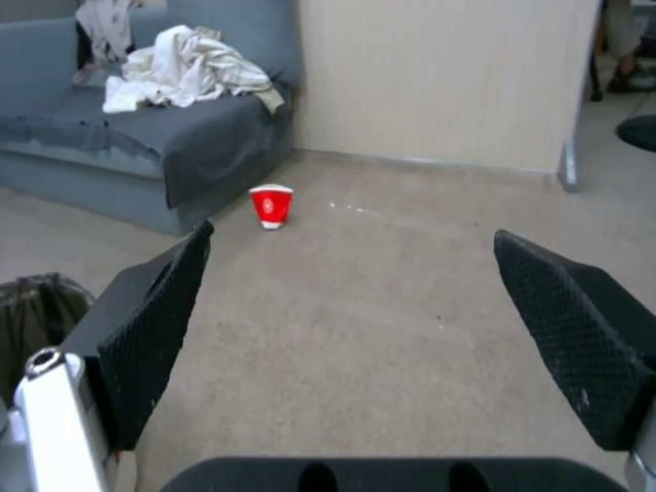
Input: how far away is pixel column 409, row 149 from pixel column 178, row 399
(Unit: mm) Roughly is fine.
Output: Close to 1172 millimeters.
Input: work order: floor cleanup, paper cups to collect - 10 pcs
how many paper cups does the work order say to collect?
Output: 10 pcs
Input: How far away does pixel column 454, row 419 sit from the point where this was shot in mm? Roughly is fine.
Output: It's 585 millimeters away.
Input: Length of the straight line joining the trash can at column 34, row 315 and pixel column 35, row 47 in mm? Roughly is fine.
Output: Estimated: 1706 millimeters.
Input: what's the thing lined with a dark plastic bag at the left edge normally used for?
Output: it's used for throwing away trash.
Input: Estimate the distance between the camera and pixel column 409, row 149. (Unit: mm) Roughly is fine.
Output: Approximately 1470 millimeters.
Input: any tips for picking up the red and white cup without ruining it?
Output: grip it gently, don't crush it
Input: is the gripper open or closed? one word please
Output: open
